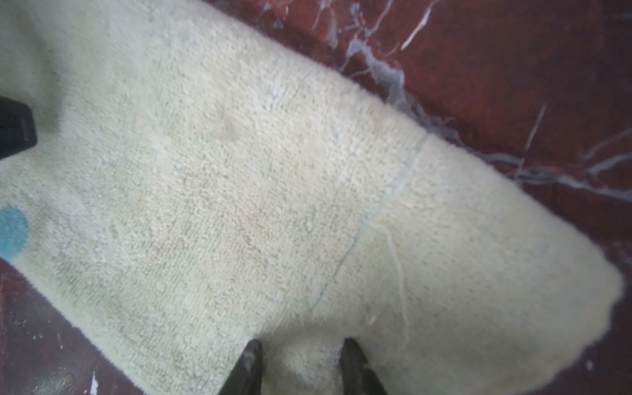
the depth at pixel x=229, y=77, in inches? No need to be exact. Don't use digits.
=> Four inches
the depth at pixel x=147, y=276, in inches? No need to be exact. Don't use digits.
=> Four inches
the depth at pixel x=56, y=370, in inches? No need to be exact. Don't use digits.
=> Five inches
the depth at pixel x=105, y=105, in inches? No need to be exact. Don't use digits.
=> Four inches
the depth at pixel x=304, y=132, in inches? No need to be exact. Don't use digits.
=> Three inches
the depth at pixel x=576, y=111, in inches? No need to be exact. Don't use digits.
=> Three inches
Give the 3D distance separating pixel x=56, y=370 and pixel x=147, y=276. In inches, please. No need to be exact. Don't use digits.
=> Four inches
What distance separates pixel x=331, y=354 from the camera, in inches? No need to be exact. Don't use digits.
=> Three inches
